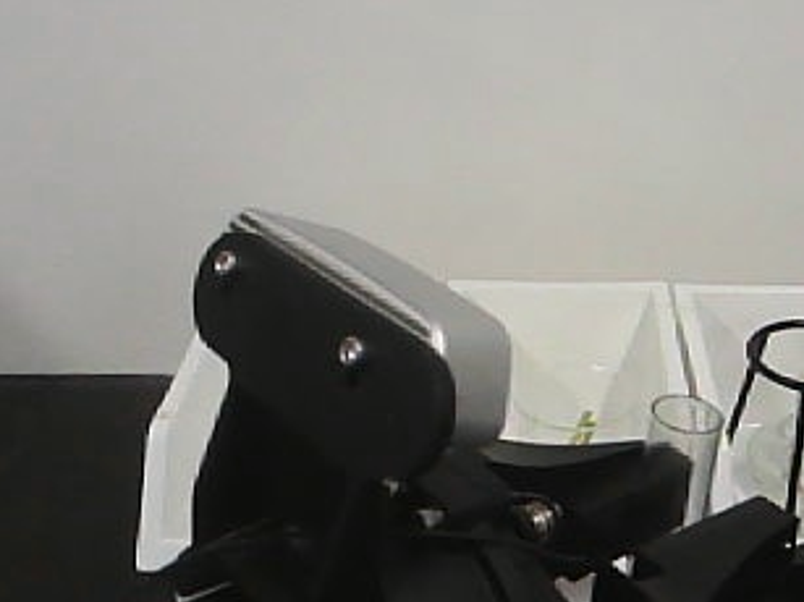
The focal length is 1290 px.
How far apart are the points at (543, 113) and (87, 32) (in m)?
0.32
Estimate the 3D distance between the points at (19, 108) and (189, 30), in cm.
14.6
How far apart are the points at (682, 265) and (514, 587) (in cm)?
71.7
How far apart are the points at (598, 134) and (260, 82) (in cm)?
24.0
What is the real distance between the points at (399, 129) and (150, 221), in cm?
19.8
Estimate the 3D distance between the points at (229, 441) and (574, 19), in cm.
66.5
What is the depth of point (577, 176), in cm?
93.0
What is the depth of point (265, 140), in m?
0.92
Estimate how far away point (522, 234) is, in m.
0.95
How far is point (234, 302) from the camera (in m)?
0.25
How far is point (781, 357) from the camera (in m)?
0.90
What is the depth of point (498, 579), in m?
0.26
